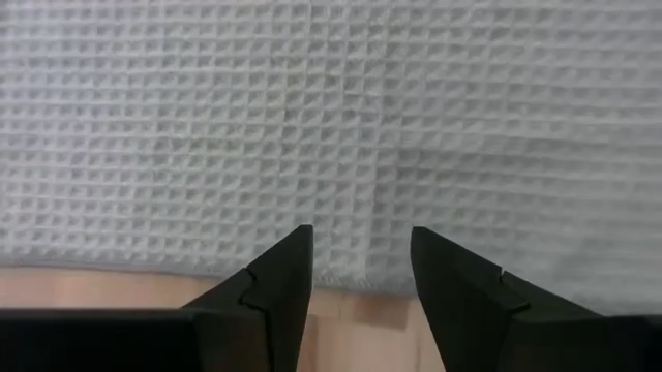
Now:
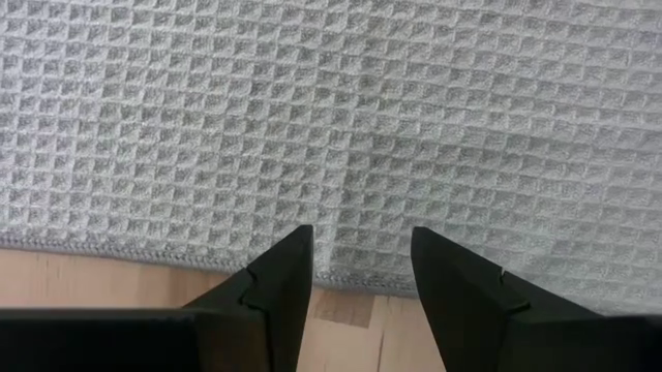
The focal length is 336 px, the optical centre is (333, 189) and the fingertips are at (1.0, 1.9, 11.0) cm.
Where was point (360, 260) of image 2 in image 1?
[394, 266]
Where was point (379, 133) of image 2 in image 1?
[403, 147]
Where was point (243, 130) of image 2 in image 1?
[279, 153]
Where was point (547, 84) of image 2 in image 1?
[561, 89]
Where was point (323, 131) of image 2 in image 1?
[351, 149]
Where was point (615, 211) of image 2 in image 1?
[644, 206]
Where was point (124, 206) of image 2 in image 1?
[178, 227]
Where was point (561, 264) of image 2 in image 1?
[591, 262]
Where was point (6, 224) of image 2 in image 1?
[81, 248]
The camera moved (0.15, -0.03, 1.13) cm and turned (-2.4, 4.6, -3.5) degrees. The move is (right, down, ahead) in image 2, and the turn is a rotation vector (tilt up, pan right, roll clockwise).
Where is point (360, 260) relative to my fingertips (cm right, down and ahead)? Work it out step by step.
Match in image 1: (394, 266)
Lens distortion: small
Corrected for the turn = (394, 266) rotated by (2.4, -4.6, 3.5) degrees = (362, 253)
Parallax in y = 253 - 260 = -7 px, too small to triangulate
Depth ≈ 12.9 cm
Right of the camera = (x - centre x) × depth / focal length = (360 - 333) × 12.9 / 336 = 1.0 cm
Down from the camera = (y - centre y) × depth / focal length = (260 - 189) × 12.9 / 336 = 2.7 cm
From the fingertips = (right, down, depth) - fingertips = (1.0, 2.7, 12.9) - (1.0, 1.9, 11.0) = (0.0, 0.8, 1.9) cm
Would closing now pinch that exact spot? no
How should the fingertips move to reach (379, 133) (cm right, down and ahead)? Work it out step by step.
Match in image 1: (403, 147)
Lens distortion: small
Corrected for the turn = (403, 147) rotated by (2.4, -4.6, 3.5) degrees = (378, 137)
Parallax in y = 137 - 133 = 4 px, too small to triangulate
Depth ≈ 12.6 cm
Right of the camera = (x - centre x) × depth / focal length = (379 - 333) × 12.6 / 336 = 1.7 cm
Down from the camera = (y - centre y) × depth / focal length = (133 - 189) × 12.6 / 336 = -2.1 cm
From the fingertips = (right, down, depth) - fingertips = (1.7, -2.1, 12.6) - (1.0, 1.9, 11.0) = (0.7, -4.0, 1.6) cm
Would closing now pinch that exact spot? no
